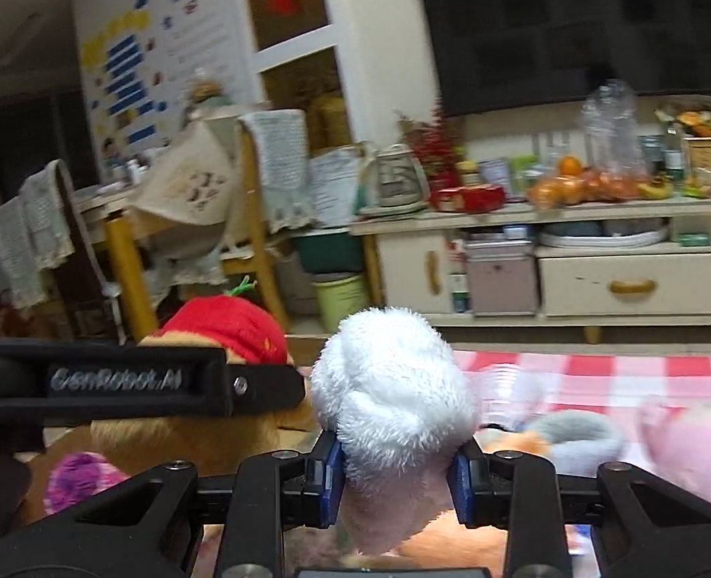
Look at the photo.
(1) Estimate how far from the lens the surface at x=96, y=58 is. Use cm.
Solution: About 245.1 cm.
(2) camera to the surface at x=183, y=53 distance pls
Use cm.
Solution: About 209.7 cm.
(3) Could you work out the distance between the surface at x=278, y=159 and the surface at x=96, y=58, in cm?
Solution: About 179.0 cm.
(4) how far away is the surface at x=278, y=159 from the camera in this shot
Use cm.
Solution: About 161.2 cm.
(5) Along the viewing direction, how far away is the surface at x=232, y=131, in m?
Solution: About 1.501 m.
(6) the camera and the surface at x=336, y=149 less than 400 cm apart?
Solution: Yes.
